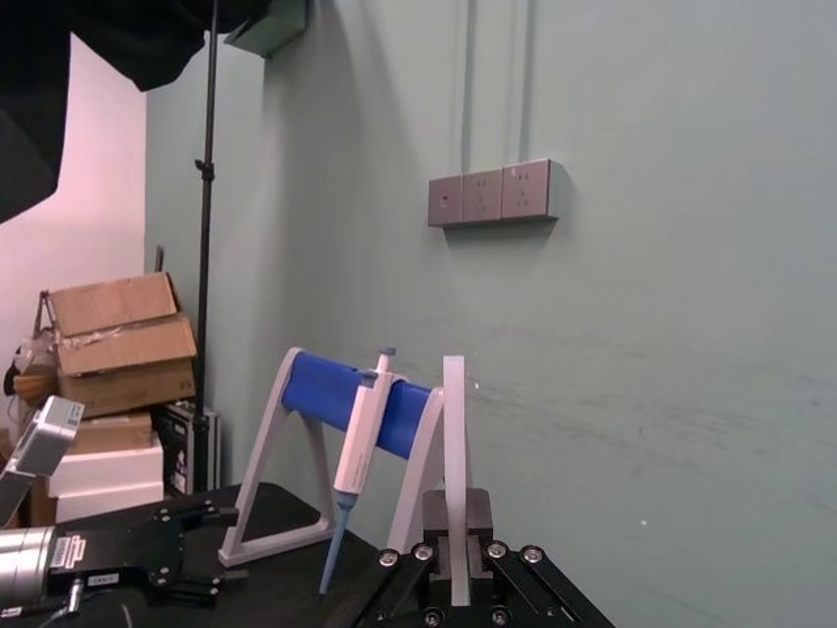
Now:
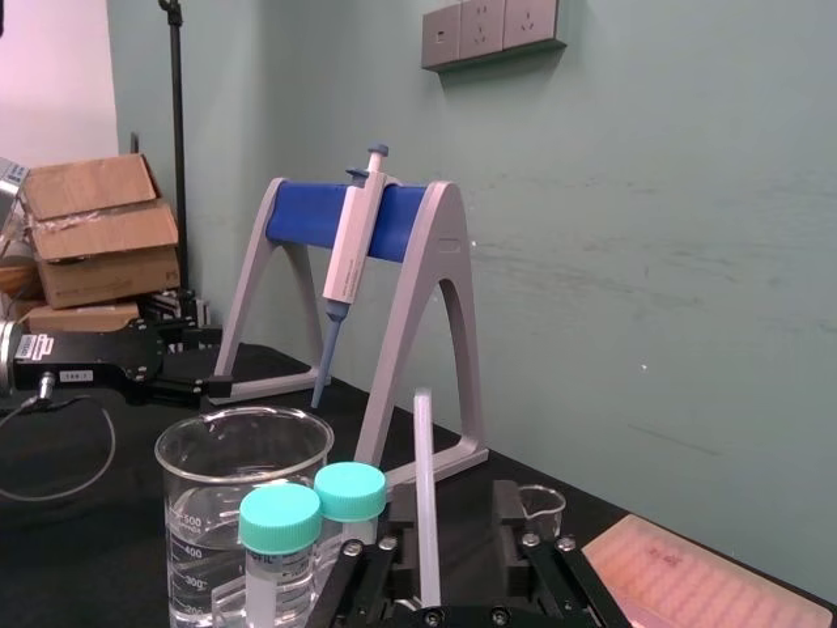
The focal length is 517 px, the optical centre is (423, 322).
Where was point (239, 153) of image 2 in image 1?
[258, 278]
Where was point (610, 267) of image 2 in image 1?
[606, 422]
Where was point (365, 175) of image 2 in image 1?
[374, 377]
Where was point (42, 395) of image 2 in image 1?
[71, 608]
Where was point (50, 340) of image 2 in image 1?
[82, 543]
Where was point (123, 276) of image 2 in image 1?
[139, 387]
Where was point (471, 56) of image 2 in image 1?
[472, 221]
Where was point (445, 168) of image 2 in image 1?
[449, 315]
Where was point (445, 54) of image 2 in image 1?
[449, 216]
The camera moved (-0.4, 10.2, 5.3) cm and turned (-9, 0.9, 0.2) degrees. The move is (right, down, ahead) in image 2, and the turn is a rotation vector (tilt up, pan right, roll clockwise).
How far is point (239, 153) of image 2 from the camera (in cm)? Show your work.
Same point in image 1: (258, 278)
Lens distortion: small
With the camera's turn undone = (258, 278) rotated by (9, -0.9, -0.2) degrees = (244, 195)
Disparity in y = 195 − 153 = 42 px
Pixels from centre = 195 − 322 = -127 px
Depth = (focal length × move down − pixels from centre × move ahead) / disparity = (517 × 10.2 − (-127) × 5.3) / 42 = (5273.4 − (-673.1)) / 42 = 5946.5 / 42 = 141.6 cm
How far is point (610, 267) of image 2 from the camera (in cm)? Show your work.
Same point in image 1: (606, 422)
Lens distortion: small
With the camera's turn undone = (606, 422) rotated by (9, -0.9, -0.2) degrees = (594, 339)
Disparity in y = 339 − 267 = 72 px
Pixels from centre = 339 − 322 = 17 px
Depth = (focal length × move down − pixels from centre × move ahead) / disparity = (517 × 10.2 − 17 × 5.3) / 72 = (5273.4 − 90.1) / 72 = 5183.3 / 72 = 72.0 cm
